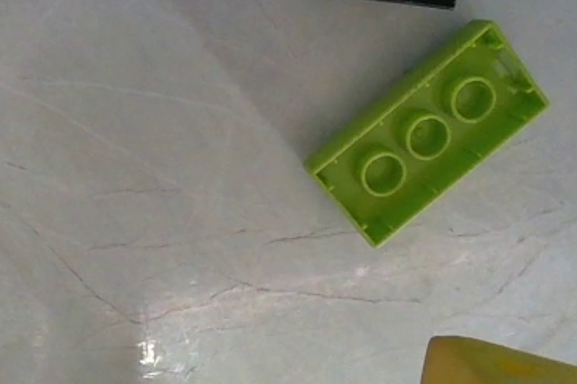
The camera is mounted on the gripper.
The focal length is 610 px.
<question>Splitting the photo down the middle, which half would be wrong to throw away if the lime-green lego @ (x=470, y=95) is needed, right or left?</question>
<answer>Right</answer>
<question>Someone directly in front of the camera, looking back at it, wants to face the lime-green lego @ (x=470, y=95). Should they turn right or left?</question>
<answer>Left</answer>
